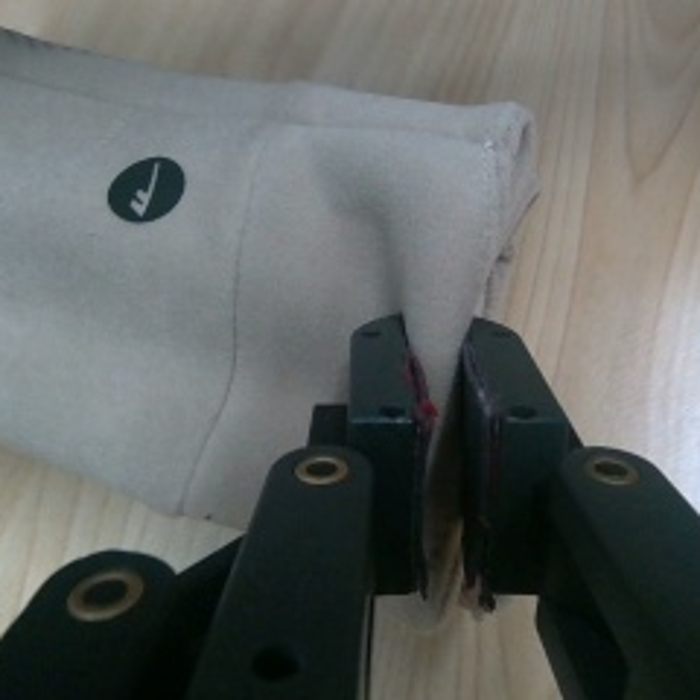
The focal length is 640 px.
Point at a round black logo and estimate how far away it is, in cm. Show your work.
Location: (150, 185)
Opposite edges: (120, 216), (173, 162)
Size in the image = √((173 - 120)² + (216 - 162)²) = 76 px
Actual size ≈ 1.7 cm
Depth = focal length × actual size / size in the image = 640 × 1.7 / 76 = 14.3 cm
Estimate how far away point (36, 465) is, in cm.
16.9
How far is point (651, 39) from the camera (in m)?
0.178
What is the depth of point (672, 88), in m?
0.171
